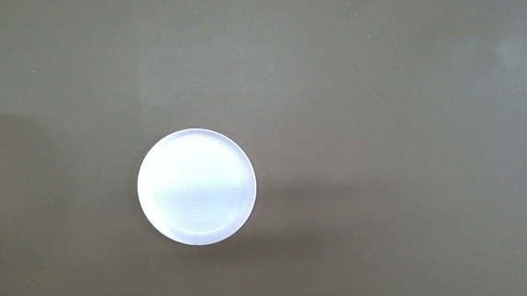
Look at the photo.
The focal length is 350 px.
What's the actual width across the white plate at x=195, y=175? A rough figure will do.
18 centimetres.
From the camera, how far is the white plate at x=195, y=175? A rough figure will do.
56 centimetres.
